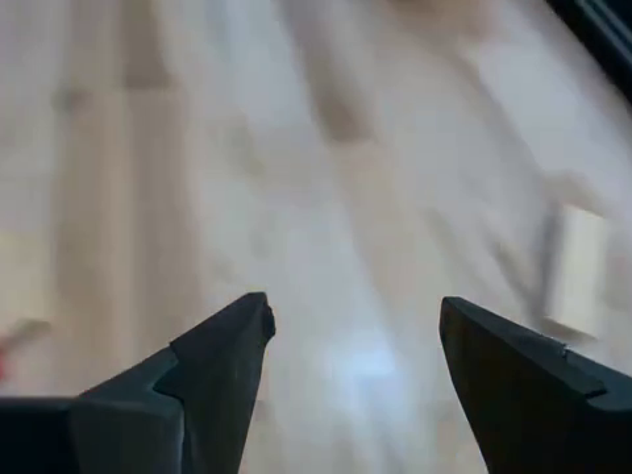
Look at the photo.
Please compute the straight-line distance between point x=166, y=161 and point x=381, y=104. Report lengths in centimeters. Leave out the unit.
15.2
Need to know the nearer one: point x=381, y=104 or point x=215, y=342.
point x=215, y=342
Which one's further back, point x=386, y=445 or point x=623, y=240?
point x=623, y=240
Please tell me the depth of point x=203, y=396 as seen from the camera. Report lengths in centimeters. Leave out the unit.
6.4
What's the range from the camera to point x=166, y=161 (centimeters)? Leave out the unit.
27.8
